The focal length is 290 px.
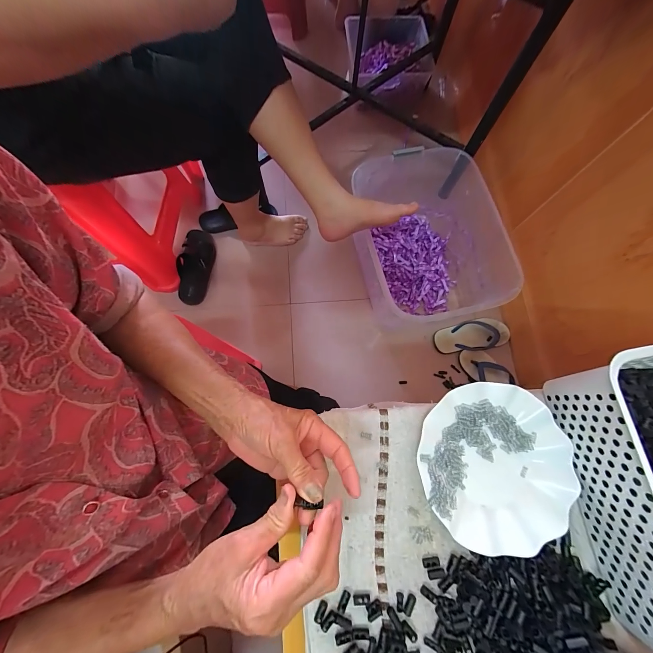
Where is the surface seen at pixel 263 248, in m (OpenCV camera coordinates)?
(-0.210, -0.262, 0.967)

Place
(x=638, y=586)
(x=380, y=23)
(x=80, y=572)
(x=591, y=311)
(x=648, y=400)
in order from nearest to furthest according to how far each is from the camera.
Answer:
(x=80, y=572) → (x=638, y=586) → (x=648, y=400) → (x=591, y=311) → (x=380, y=23)

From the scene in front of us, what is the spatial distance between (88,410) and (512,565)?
0.459 meters

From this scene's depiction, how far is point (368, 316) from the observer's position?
0.935 metres

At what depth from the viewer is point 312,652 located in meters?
0.304

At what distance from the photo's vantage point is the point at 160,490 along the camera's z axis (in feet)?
1.002

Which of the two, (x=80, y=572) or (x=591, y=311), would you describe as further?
(x=591, y=311)

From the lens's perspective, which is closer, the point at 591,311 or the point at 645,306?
the point at 645,306

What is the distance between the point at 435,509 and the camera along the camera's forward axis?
0.326m

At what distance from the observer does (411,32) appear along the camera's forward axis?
102.6cm

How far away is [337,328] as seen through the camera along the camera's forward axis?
0.949 meters

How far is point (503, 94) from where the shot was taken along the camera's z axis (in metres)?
0.705

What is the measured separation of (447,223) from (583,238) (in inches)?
16.69

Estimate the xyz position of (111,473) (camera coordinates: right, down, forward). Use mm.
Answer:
(-200, 137, 269)

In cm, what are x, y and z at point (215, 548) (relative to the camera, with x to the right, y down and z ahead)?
(-9.2, 18.3, 23.9)

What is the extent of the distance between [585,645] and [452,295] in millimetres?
816

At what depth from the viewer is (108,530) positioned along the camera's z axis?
9.88 inches

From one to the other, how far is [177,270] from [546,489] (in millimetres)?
962

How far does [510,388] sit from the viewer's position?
0.365 metres

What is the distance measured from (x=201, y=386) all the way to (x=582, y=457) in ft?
1.443

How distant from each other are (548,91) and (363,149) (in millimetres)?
568

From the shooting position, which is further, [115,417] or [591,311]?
[591,311]

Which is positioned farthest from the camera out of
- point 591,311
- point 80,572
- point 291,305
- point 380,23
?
point 380,23
